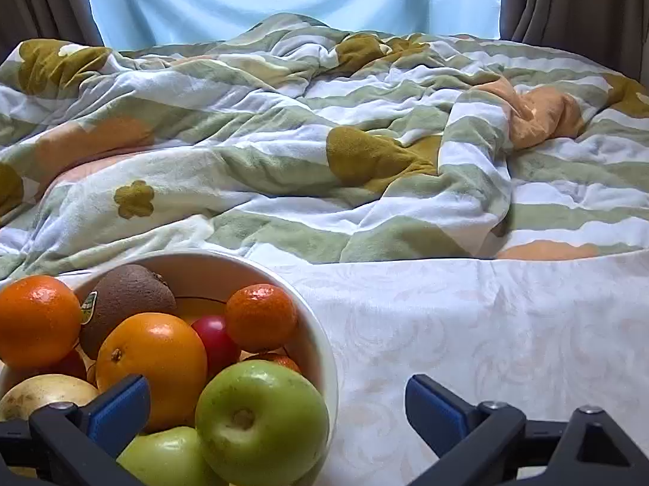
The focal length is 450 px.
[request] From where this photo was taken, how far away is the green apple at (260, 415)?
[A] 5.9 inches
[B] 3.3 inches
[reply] [A]
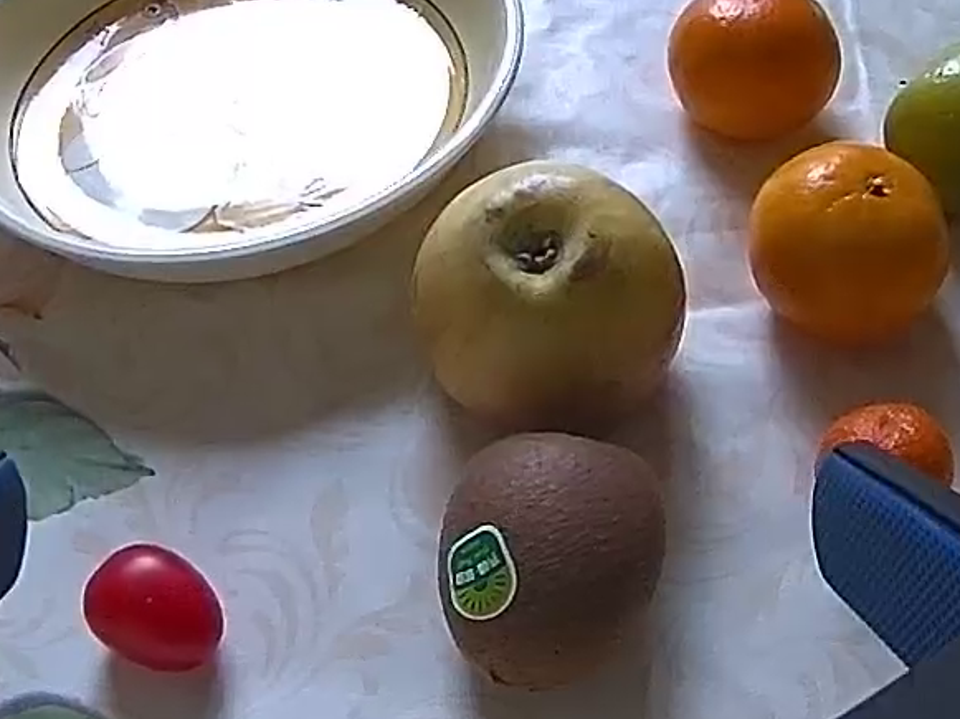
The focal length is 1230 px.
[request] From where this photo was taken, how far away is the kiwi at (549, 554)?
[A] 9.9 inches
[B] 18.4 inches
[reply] [A]
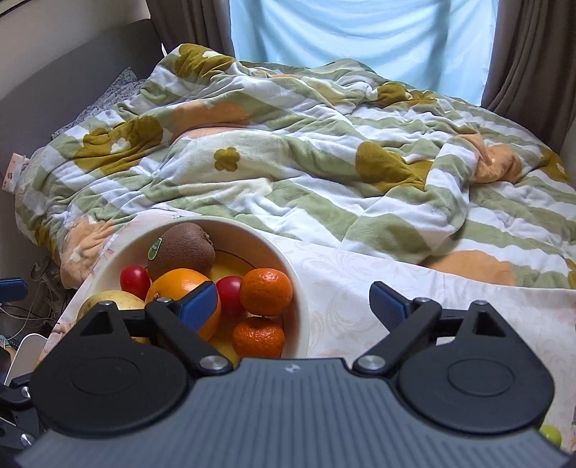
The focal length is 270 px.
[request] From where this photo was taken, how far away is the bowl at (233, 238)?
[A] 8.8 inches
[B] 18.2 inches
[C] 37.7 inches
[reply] [A]
